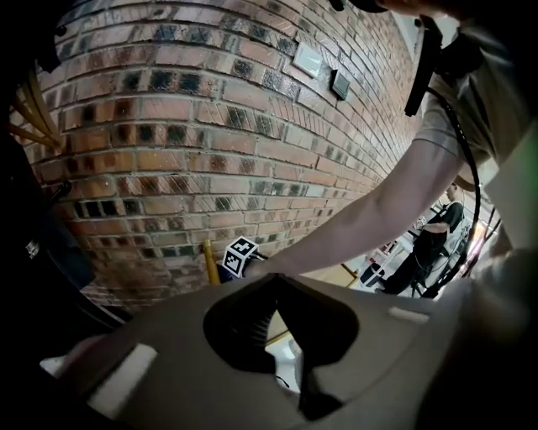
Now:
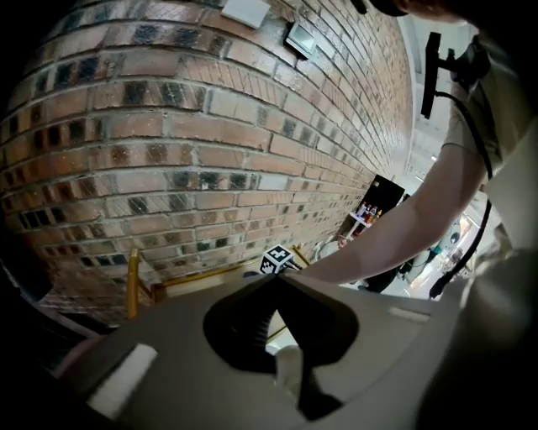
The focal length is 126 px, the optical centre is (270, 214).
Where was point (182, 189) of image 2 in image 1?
[259, 193]
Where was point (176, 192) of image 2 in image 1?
[253, 196]
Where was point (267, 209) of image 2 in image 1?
[308, 212]
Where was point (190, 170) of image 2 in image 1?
[267, 180]
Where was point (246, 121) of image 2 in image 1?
[305, 148]
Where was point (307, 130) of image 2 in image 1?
[340, 152]
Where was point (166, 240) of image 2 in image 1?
[235, 233]
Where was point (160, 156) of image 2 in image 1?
[250, 168]
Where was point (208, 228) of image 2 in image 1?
[267, 224]
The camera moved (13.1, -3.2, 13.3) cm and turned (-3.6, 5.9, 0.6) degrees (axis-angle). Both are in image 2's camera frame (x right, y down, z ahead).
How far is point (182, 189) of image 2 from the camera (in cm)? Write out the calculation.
Same point in image 1: (259, 193)
Lens distortion: too large to triangulate
Estimated depth ≈ 26.7 cm
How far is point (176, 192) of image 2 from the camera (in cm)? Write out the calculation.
Same point in image 1: (253, 196)
Lens distortion: too large to triangulate
Estimated depth ≈ 26.1 cm
